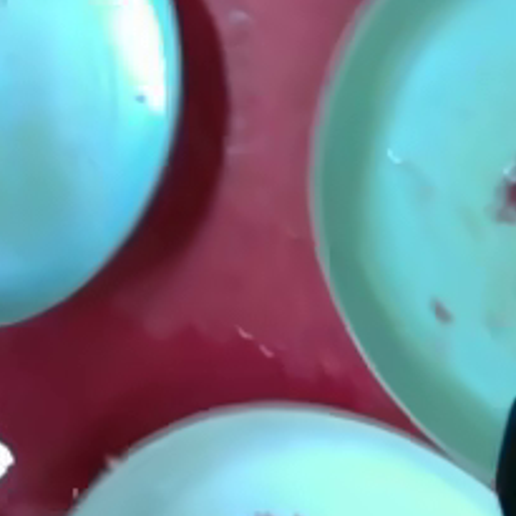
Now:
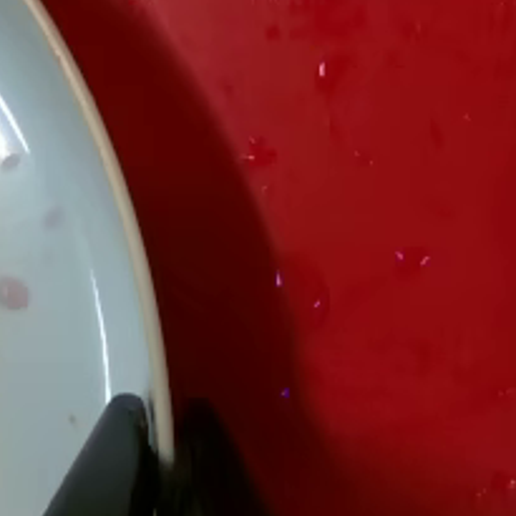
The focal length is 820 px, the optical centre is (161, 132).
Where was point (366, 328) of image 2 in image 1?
[228, 111]
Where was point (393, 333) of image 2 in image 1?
[236, 113]
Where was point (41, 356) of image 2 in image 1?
[128, 112]
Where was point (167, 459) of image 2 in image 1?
on the gripper
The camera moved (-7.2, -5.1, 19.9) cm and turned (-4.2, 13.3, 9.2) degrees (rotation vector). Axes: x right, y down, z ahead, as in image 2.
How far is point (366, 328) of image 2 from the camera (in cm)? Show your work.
Match in image 1: (228, 111)
Lens distortion: small
Corrected for the turn = (228, 111) rotated by (4.2, -13.3, -9.2) degrees = (28, 55)
Shift in x = 28 - 366 = -338 px
Pixels from centre = 28 - 161 = -133 px
Depth = (focal length * move right - pixels from centre * move ahead) / shift = (820 * (-7.2) - (-133) * 19.9) / (-338) = (-5904 - (-2646.7)) / (-338) = -3257.3 / (-338) = 9.6 cm
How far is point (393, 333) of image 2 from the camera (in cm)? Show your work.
Match in image 1: (236, 113)
Lens distortion: small
Corrected for the turn = (236, 113) rotated by (4.2, -13.3, -9.2) degrees = (36, 56)
Shift in x = 36 - 393 = -357 px
Pixels from centre = 36 - 161 = -125 px
Depth = (focal length * move right - pixels from centre * move ahead) / shift = (820 * (-7.2) - (-125) * 19.9) / (-357) = (-5904 - (-2487.5)) / (-357) = -3416.5 / (-357) = 9.6 cm
